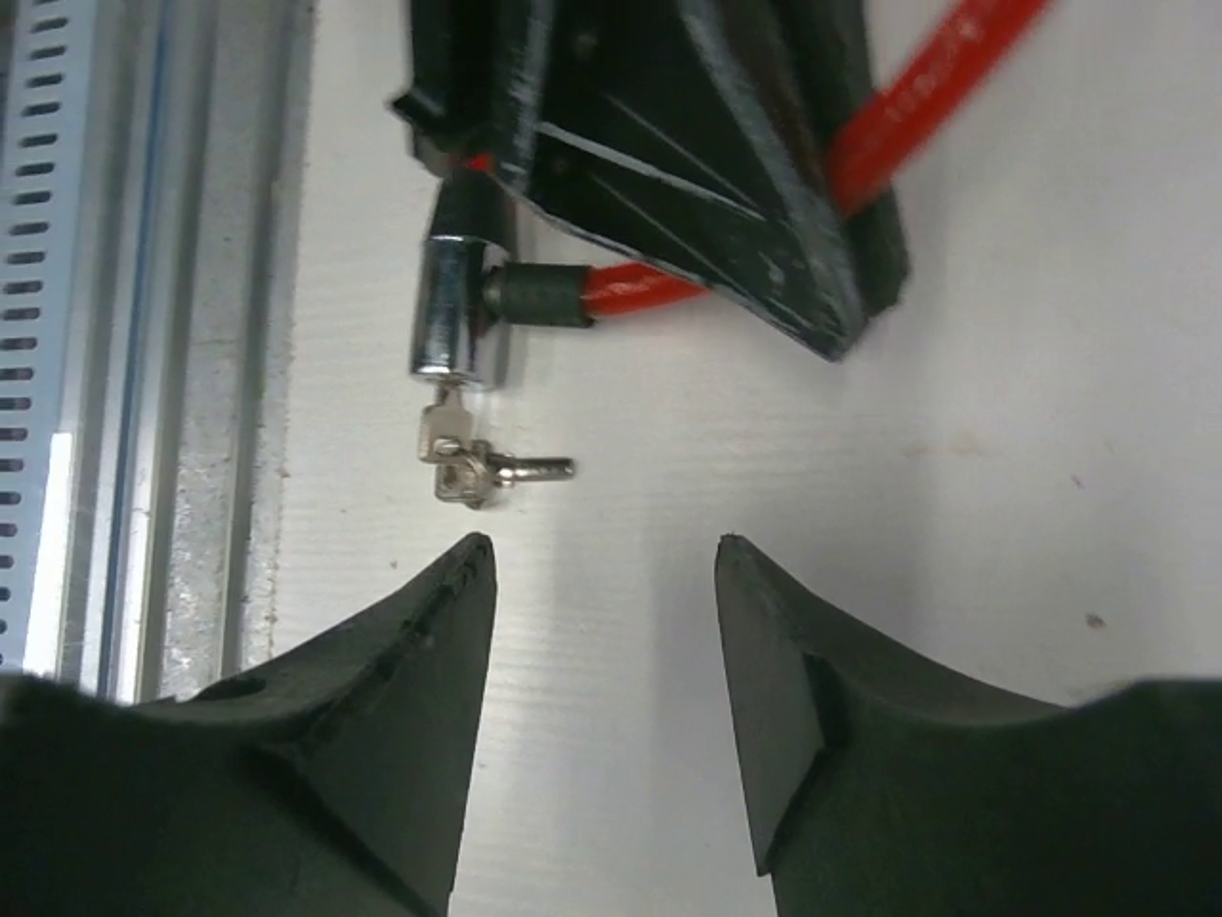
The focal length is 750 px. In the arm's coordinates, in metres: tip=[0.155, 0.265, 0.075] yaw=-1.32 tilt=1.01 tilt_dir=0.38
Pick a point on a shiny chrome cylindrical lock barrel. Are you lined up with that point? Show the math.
Shiny chrome cylindrical lock barrel: pixel (461, 342)
Going straight down, the gripper lands at: (650, 552)
Gap right in the image ≈ -0.052 m
Gap up in the image ≈ 0.059 m
Image right, in the arm's axes = (cos(yaw), sin(yaw)) = (cos(-1.32), sin(-1.32)) = (0.248, -0.969)
Image up, in the arm's axes = (-sin(yaw), cos(yaw)) = (0.969, 0.248)
Move = gap right × image right + gap up × image up = -0.052 × (0.248, -0.969) + 0.059 × (0.969, 0.248) = (0.044, 0.065) m
New position = tip + move = (0.155, 0.265) + (0.044, 0.065) = (0.199, 0.330) m
Distance to move = √(0.044² + 0.065²) = 0.078 m
Lined up (within 0.02 m)? 0.078 ≥ 0.02, so no
